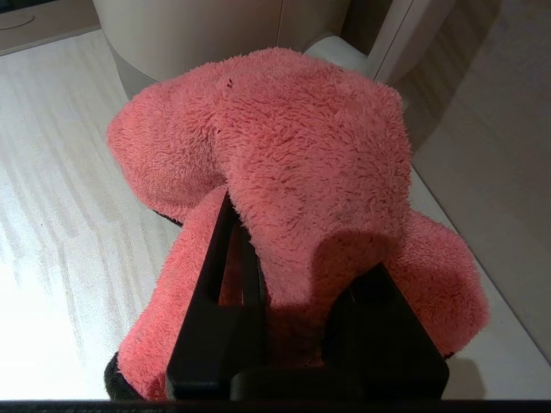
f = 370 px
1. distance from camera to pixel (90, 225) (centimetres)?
21.6
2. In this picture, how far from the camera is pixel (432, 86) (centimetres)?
19.9
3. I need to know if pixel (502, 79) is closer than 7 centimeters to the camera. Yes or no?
no
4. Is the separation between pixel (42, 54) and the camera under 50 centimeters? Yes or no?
yes
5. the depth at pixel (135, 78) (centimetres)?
21.0
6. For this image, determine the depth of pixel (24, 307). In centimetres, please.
19.4
